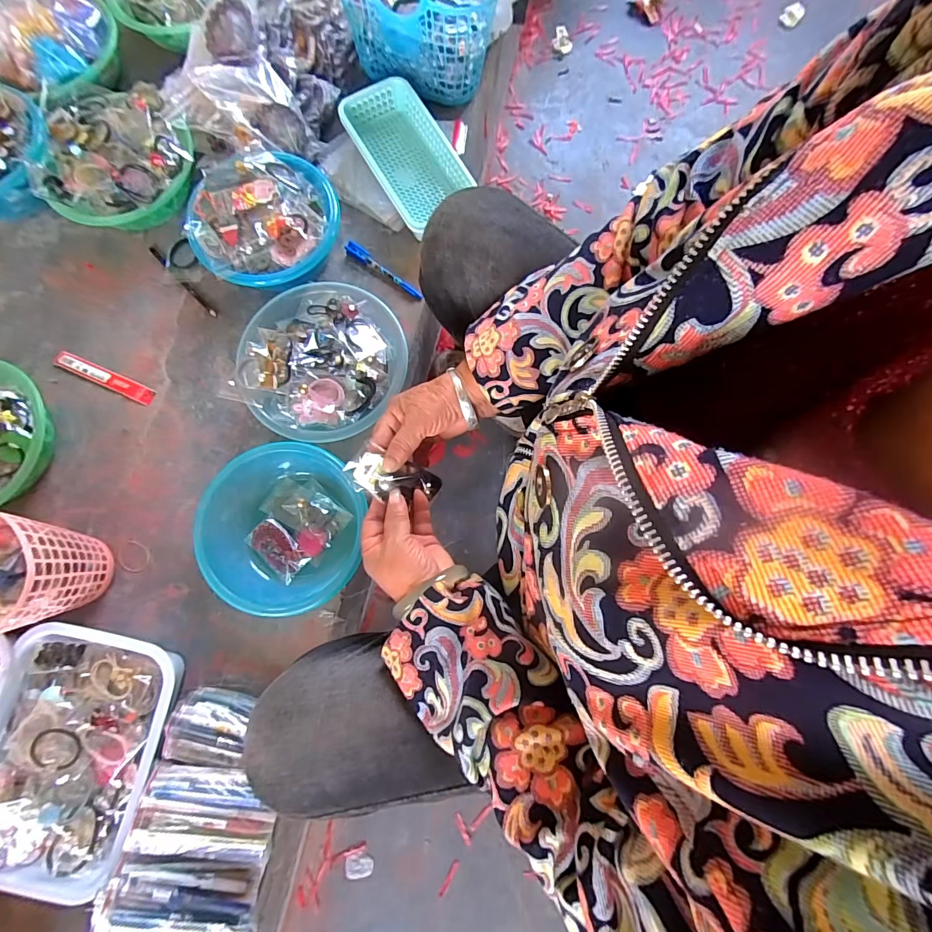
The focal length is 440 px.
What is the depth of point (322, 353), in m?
0.618
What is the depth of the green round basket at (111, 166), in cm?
72.5
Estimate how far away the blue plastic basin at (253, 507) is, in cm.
61.3
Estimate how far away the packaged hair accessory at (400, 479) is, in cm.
42.6
